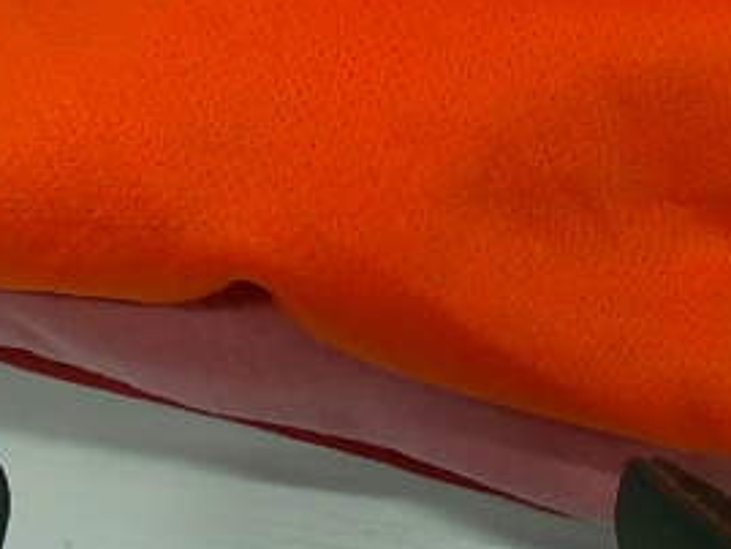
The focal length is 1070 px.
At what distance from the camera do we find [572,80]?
146 millimetres

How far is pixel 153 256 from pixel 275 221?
0.02 meters

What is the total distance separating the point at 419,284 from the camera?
0.14m

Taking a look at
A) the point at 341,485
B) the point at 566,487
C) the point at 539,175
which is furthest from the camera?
the point at 341,485

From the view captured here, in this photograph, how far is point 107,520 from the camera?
0.702 ft

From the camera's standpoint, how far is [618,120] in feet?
0.48

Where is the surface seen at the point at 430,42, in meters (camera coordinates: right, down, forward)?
(0.009, -0.032, 0.149)

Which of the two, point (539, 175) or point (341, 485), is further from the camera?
point (341, 485)

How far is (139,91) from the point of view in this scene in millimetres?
154

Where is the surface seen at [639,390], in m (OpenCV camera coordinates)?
(0.038, 0.016, 0.149)

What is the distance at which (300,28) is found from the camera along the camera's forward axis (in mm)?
152

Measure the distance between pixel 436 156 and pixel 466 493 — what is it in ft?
0.27

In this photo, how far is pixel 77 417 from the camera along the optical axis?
0.23m

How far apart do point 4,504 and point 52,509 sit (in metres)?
0.07

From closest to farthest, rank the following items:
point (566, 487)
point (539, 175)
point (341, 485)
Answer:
point (539, 175) → point (566, 487) → point (341, 485)

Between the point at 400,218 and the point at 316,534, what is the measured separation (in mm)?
86

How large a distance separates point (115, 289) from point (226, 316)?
0.02m

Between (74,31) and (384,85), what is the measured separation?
0.165 feet

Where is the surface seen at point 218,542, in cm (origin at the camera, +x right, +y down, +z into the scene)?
(-2.9, 5.3, 20.8)

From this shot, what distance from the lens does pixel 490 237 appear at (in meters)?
0.14

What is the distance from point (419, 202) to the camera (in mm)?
143

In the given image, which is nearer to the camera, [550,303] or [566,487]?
[550,303]
